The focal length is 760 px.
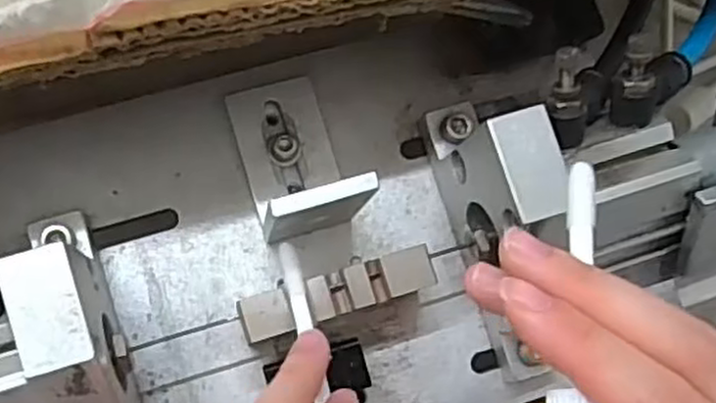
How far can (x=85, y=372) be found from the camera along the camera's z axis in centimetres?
21.4

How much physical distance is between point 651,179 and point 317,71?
0.14 metres

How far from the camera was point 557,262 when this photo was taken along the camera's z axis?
19.2 centimetres

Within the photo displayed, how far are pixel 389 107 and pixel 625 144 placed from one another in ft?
0.31

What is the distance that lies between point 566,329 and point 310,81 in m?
0.16

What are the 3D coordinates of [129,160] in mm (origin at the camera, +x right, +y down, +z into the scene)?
(-90, -16, 293)

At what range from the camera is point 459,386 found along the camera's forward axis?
0.29m

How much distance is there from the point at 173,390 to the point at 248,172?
0.09m

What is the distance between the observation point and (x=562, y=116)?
0.25 meters

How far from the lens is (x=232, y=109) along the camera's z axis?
0.30 meters

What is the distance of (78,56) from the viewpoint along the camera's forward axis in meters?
0.21

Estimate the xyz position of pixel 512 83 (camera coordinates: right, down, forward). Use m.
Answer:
(0.063, -0.047, 0.316)

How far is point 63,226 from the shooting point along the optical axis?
0.26 m

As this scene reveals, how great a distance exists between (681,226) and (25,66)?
219 mm

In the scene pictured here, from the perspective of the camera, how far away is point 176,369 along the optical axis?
0.28 metres

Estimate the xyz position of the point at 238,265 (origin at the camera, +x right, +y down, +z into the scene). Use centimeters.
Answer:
(-4.7, 2.5, 29.1)

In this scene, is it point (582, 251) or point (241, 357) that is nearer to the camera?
point (582, 251)

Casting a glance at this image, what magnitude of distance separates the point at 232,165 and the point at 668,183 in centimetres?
15.8

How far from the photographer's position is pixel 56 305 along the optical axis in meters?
0.21
